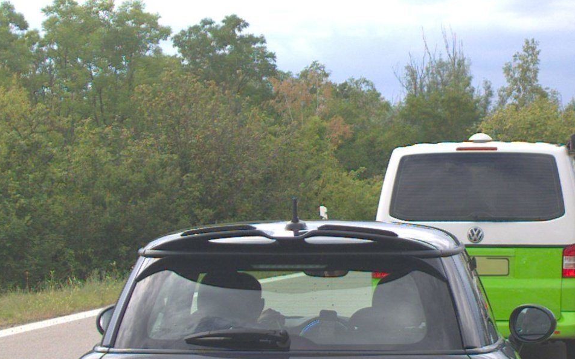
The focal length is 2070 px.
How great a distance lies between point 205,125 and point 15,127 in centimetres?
642

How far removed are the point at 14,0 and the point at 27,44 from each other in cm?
228

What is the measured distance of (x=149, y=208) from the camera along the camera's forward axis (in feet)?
141

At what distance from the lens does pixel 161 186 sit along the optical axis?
4333 cm

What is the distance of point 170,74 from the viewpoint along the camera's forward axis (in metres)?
57.2

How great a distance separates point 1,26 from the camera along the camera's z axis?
2259 inches

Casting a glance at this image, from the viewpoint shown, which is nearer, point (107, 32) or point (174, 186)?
point (174, 186)

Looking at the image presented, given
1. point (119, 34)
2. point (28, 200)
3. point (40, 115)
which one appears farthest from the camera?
point (119, 34)

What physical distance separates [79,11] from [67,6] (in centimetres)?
37

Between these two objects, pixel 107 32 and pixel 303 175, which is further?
pixel 107 32

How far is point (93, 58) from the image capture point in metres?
58.2

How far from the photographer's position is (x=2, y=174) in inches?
1699

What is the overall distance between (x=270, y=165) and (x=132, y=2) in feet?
41.0

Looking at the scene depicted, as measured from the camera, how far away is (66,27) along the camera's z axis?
185ft

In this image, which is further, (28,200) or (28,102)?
(28,102)

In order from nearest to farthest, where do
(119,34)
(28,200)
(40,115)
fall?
(28,200) → (40,115) → (119,34)

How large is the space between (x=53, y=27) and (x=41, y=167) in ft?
49.8

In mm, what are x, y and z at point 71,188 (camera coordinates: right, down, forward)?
(-4428, 189, 42430)

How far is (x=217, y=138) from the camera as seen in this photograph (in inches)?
1804

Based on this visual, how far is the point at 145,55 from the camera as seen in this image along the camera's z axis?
2308 inches

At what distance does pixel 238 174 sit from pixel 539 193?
3000cm

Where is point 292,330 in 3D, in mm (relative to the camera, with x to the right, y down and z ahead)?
(22, 619, 8492)

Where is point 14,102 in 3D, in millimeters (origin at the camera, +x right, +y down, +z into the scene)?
(-6323, -1774, 48121)
